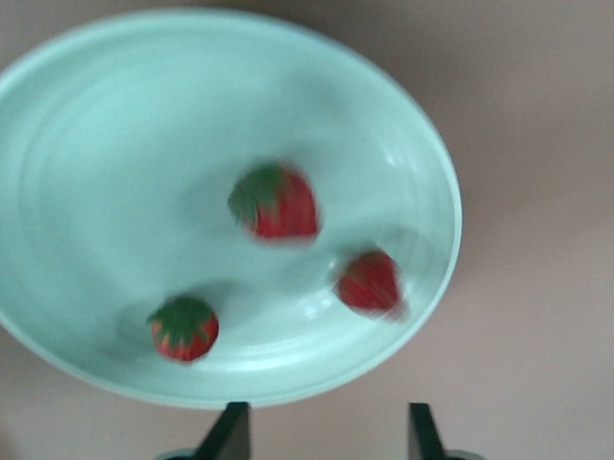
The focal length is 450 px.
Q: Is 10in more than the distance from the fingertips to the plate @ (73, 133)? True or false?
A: True.
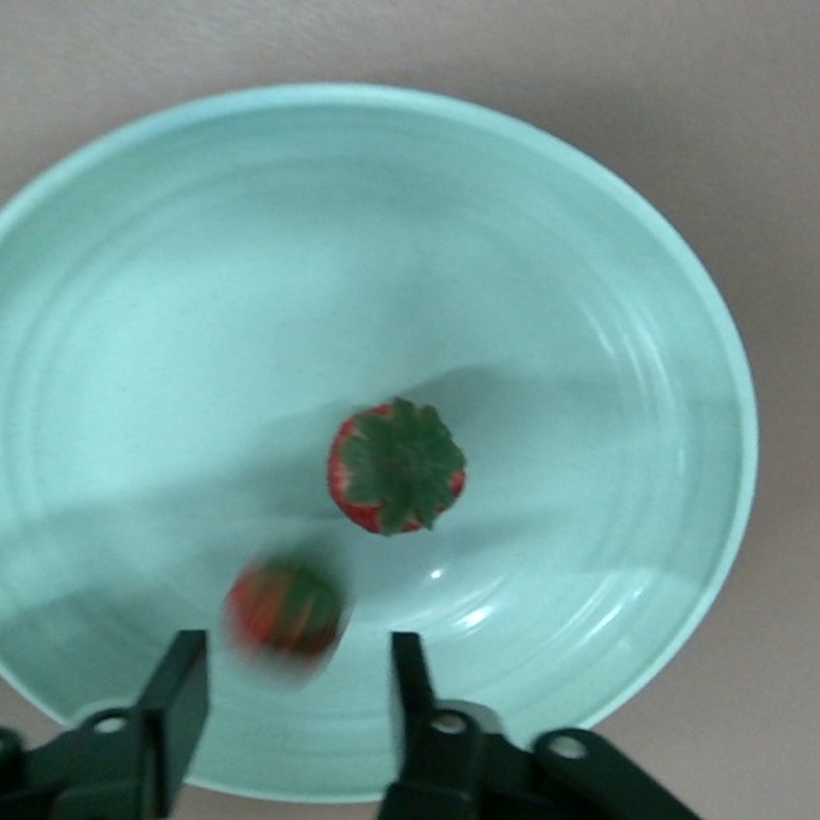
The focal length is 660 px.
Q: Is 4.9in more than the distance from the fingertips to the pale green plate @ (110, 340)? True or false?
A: True.
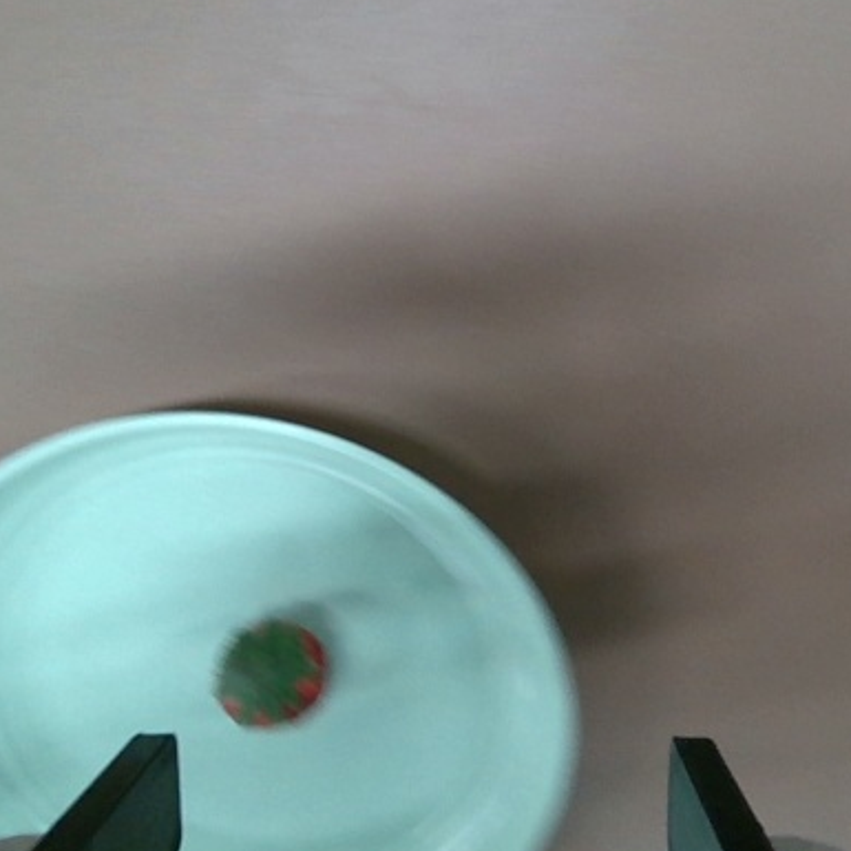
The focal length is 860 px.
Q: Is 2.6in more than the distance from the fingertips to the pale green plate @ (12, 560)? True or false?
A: False.
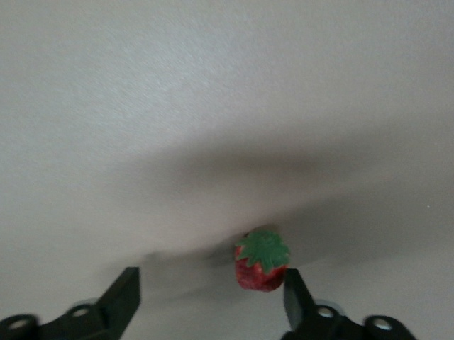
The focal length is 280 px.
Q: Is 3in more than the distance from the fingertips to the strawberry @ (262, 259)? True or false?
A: True.
